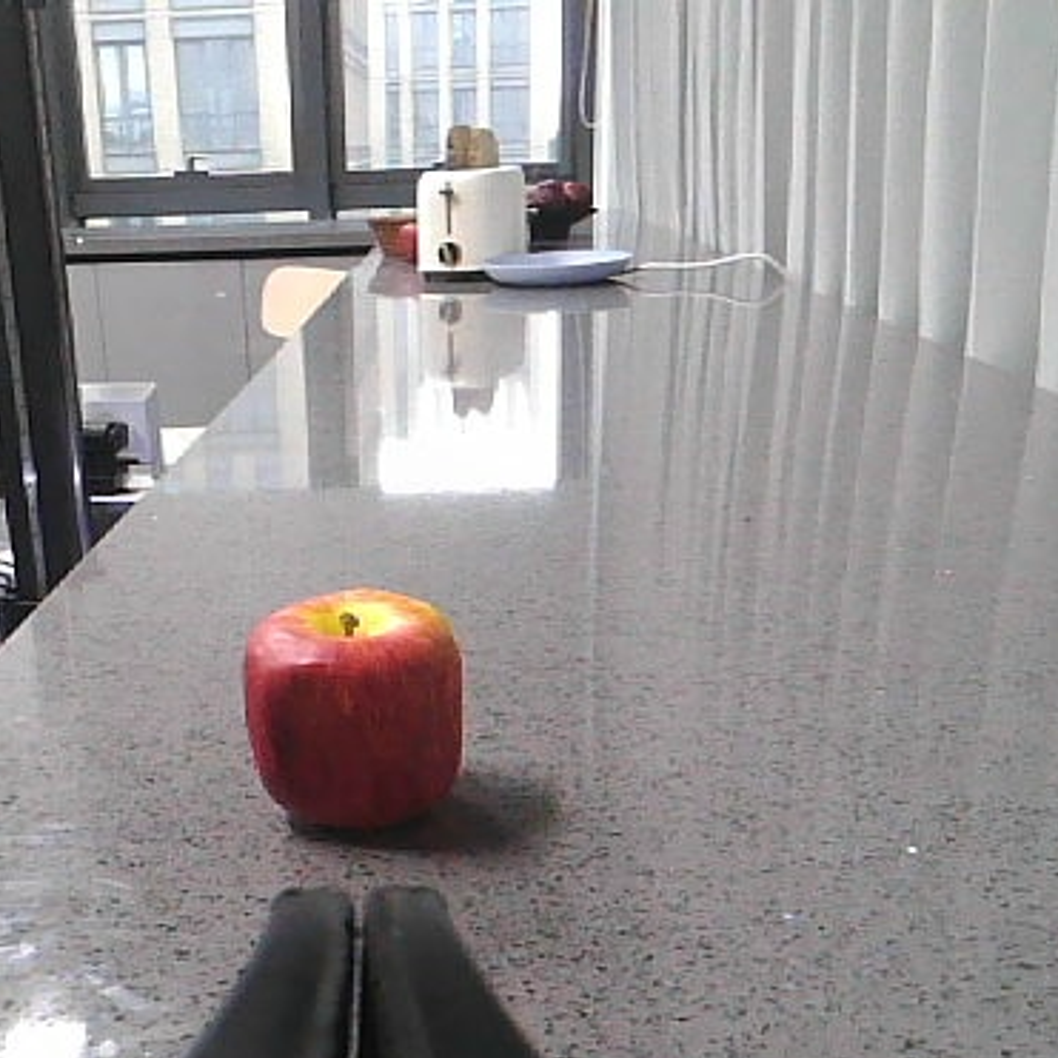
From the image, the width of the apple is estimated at 0.2 ft.
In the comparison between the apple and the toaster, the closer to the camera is the apple.
